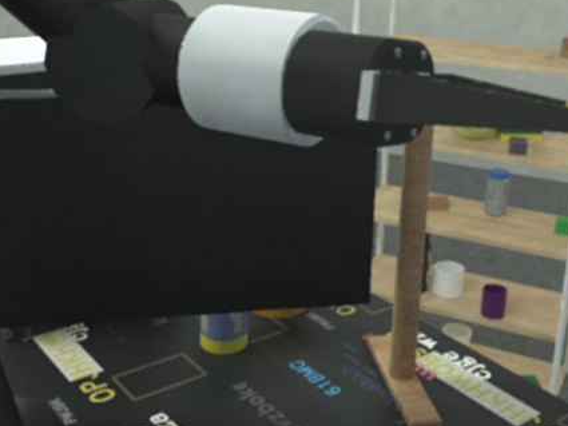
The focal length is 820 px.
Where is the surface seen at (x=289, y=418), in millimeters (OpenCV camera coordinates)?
(5, 194, 790)

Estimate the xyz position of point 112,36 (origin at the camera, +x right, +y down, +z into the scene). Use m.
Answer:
(-0.100, -0.103, 0.478)

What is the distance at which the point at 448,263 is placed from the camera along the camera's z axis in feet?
8.038

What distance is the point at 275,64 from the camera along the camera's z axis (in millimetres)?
422

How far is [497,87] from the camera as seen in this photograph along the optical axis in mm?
413

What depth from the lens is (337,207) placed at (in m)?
0.744

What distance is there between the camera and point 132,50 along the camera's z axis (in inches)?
18.81

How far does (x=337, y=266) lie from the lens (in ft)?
2.505

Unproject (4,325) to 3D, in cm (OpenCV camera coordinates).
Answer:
(-24.3, 9.7, 73.0)

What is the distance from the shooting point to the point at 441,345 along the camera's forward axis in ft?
3.020

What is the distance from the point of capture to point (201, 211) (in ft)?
2.377

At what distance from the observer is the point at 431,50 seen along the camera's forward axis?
2.174 m
